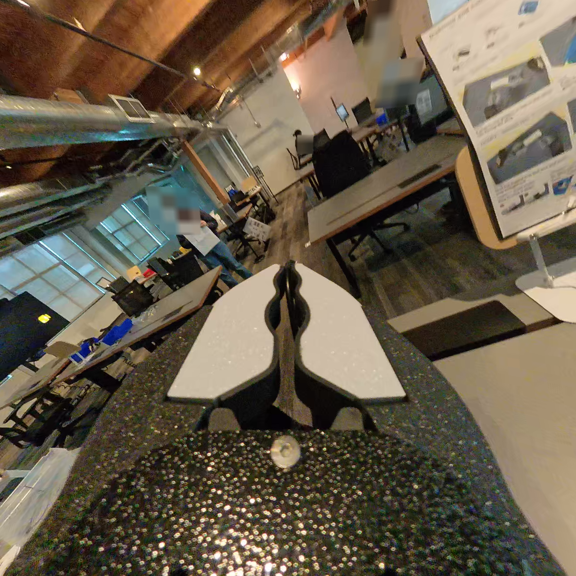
> please estimate depth for point (x=372, y=151)
In feet, please.
12.2 feet or so.
> please estimate depth for point (x=338, y=173)
In feet, please.
9.8 feet or so.
> please estimate depth for point (x=225, y=9)
In feet, please.
12.8 feet or so.
